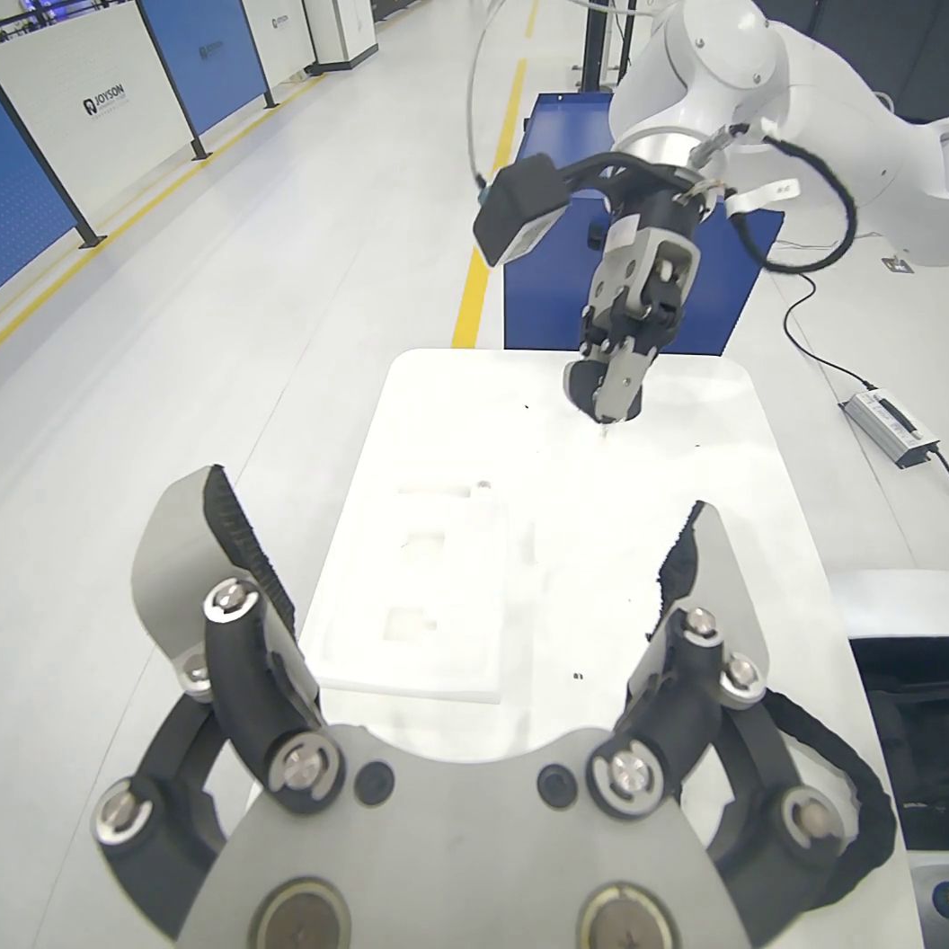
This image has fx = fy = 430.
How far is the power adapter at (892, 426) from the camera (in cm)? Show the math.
Real size ≈ 28.3 cm
Opposite edges: (858, 392), (926, 460)
Apparent size = √((926 − 858)² + (460 − 392)²) = 96 px
Depth = focal length × real size / apparent size = 430 × 28.3 / 96 = 126.8 cm
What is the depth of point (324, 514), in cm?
128.2
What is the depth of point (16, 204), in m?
2.11
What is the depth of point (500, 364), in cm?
73.8
